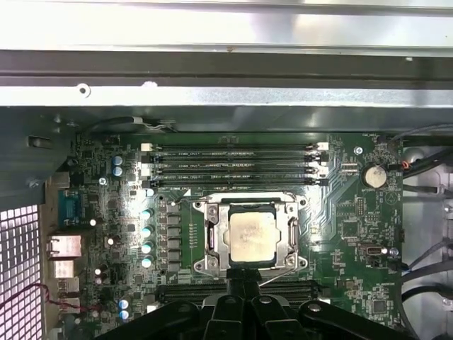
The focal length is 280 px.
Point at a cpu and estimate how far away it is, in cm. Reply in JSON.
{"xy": [253, 236], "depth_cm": 24.6}
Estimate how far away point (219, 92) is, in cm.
10.0
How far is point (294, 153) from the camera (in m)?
0.252
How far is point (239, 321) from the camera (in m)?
0.097
